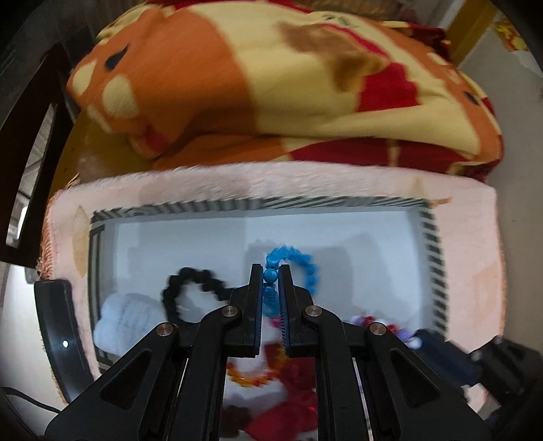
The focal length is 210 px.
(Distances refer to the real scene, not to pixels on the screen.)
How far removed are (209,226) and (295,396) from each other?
0.537 ft

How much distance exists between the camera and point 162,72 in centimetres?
9.5

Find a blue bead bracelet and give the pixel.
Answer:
(305, 268)

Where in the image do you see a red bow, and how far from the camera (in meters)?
[299, 380], 0.132 meters

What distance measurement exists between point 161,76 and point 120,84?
0.032 meters

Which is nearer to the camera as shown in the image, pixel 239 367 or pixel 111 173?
pixel 239 367

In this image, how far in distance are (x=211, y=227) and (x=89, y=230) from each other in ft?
0.357

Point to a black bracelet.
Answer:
(190, 288)

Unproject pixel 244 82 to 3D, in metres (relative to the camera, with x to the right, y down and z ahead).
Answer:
(-0.015, -0.086, 0.109)

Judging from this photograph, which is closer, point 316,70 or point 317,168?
point 316,70

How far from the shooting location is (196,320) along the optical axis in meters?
0.150

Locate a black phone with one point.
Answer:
(58, 336)

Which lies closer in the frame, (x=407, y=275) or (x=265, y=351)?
(x=265, y=351)

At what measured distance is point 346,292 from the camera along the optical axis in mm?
174

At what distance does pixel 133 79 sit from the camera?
91 millimetres

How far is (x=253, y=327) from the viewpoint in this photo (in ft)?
0.239

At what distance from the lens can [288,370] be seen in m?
0.136

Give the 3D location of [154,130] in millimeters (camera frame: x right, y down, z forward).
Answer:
(-86, -69, 131)

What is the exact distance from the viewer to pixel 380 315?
0.171m

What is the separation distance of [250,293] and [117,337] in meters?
0.108

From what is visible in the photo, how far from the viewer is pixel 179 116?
0.393 ft

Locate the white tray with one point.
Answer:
(339,237)
